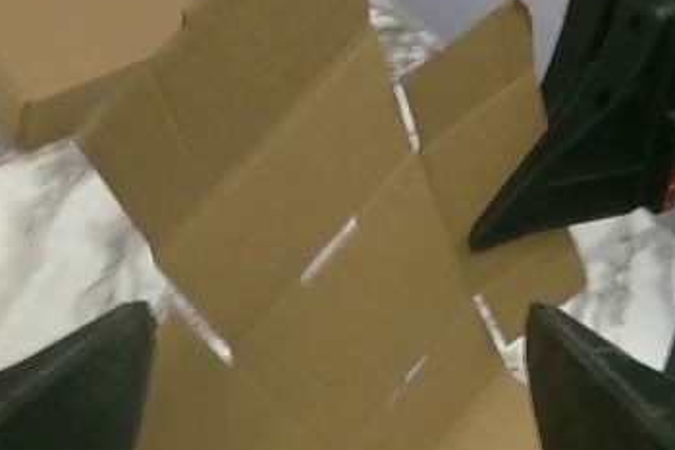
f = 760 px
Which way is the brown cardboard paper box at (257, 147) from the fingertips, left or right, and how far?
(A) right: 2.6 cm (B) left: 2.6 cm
(B)
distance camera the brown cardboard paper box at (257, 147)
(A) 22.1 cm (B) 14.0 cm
(A)
